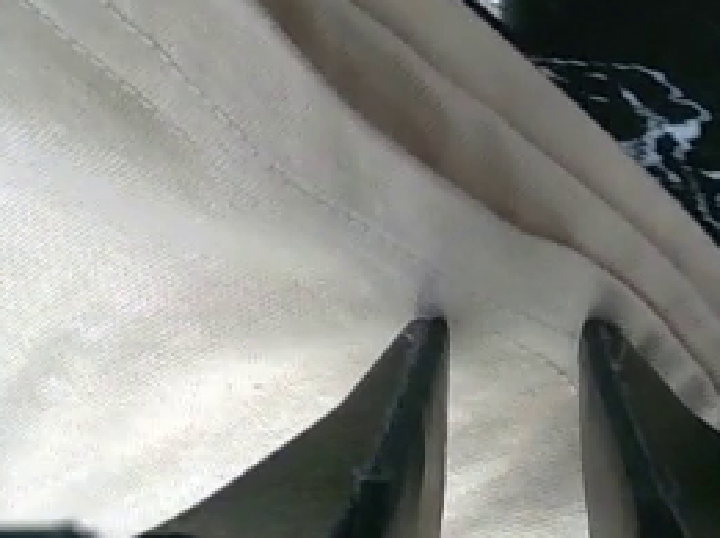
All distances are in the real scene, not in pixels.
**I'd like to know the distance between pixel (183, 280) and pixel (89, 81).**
approx. 3.2 cm

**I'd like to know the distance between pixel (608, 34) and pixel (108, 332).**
approx. 8.9 cm

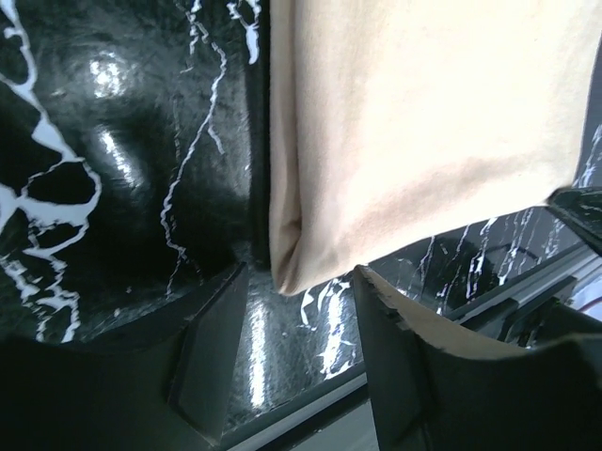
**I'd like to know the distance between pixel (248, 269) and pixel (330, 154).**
approx. 5.8 cm

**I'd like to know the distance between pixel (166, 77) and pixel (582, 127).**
approx. 27.1 cm

